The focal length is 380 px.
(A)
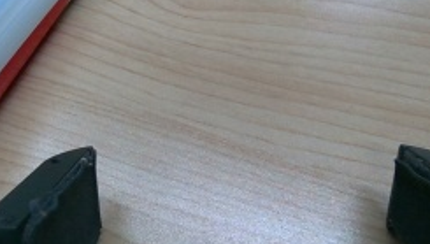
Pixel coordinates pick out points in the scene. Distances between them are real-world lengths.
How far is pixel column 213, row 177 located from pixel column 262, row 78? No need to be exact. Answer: 4 centimeters
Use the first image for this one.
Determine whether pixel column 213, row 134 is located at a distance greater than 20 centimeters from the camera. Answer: No
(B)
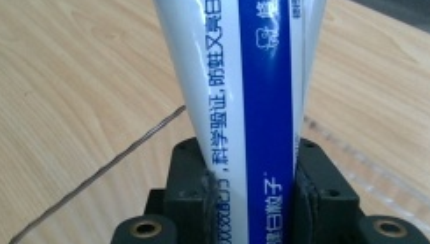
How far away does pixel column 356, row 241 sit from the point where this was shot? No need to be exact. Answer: 7 centimeters
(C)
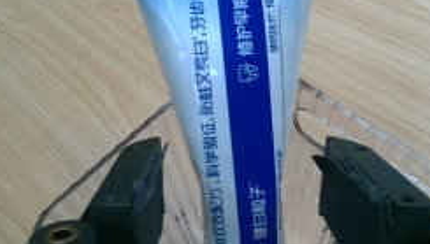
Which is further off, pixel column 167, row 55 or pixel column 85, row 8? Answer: Pixel column 85, row 8
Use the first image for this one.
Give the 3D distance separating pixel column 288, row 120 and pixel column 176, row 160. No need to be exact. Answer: 4 centimeters
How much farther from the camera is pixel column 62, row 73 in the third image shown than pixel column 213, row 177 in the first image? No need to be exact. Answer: 19 centimeters
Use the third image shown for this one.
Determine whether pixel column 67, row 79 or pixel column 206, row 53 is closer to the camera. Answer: Pixel column 206, row 53
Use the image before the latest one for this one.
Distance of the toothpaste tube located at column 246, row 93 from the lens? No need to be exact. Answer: 7 centimeters
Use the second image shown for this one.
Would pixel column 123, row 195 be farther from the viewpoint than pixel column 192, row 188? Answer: Yes
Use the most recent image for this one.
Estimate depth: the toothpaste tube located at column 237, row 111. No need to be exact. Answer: 10 centimeters
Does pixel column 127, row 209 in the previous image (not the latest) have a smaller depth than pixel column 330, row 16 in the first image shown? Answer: No
